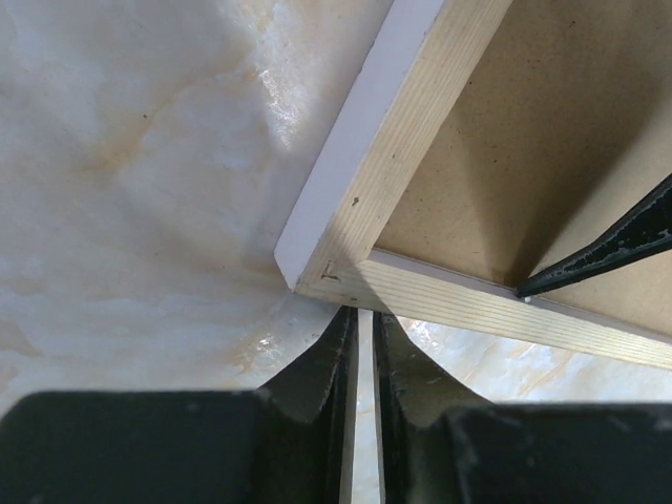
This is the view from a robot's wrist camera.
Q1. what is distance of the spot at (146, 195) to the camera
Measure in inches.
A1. 4.3 in

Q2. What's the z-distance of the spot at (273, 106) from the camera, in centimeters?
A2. 10.7 cm

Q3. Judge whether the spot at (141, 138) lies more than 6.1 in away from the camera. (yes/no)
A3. no

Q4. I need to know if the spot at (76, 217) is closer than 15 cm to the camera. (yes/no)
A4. yes

